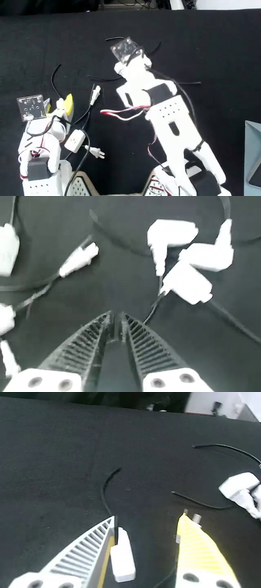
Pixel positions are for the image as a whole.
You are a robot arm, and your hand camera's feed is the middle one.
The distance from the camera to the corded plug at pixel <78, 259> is 220 millimeters.
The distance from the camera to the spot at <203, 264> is 233 millimeters.
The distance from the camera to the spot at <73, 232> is 235 millimeters.
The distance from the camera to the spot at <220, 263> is 221 millimeters.
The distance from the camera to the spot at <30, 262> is 230 millimeters.
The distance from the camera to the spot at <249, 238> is 247 millimeters.
